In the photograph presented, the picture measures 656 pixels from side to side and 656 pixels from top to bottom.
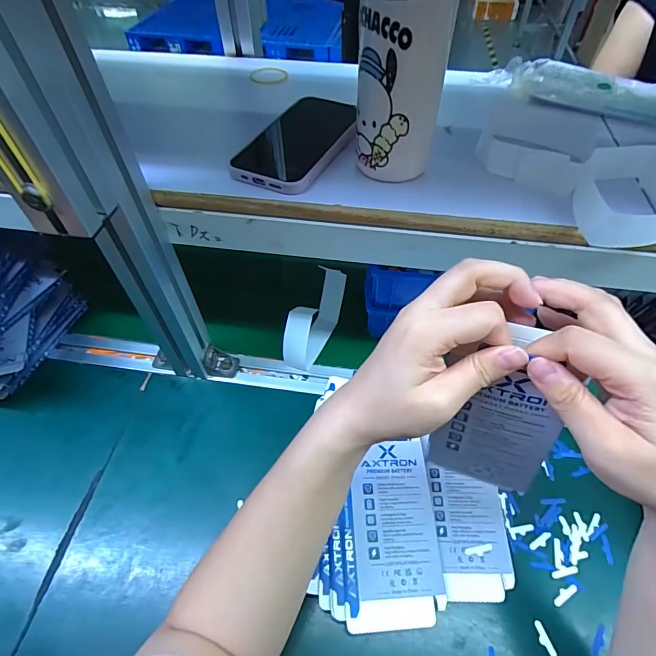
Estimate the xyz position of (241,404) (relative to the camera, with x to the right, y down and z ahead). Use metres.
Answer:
(-0.106, 0.094, 0.495)

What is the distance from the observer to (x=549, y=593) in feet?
1.17

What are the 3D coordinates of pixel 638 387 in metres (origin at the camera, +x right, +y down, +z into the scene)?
(0.153, 0.029, 0.194)

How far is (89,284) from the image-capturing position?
555mm

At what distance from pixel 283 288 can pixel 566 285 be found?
64.1 centimetres

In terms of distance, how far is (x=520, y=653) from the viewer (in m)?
0.33

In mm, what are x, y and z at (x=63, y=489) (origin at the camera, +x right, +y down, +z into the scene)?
(-271, 165, 419)

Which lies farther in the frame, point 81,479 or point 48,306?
point 48,306

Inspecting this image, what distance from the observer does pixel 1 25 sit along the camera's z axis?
203 mm

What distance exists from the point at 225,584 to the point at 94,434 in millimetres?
263

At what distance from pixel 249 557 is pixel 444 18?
0.39 m

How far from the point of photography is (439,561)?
0.36 metres

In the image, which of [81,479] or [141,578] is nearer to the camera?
[141,578]

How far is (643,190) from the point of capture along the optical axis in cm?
33.8

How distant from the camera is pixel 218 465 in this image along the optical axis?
0.44 meters

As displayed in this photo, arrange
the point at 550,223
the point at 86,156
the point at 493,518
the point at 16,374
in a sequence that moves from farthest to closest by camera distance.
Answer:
the point at 16,374 > the point at 493,518 > the point at 550,223 > the point at 86,156

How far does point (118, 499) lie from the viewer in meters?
0.41

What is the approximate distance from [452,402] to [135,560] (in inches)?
13.72

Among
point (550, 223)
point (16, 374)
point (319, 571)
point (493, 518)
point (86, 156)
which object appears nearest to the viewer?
point (86, 156)

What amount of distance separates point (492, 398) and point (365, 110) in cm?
23.3

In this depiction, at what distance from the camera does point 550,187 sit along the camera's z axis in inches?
13.26

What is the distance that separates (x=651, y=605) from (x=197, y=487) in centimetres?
38.1

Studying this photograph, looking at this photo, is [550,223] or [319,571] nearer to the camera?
[550,223]
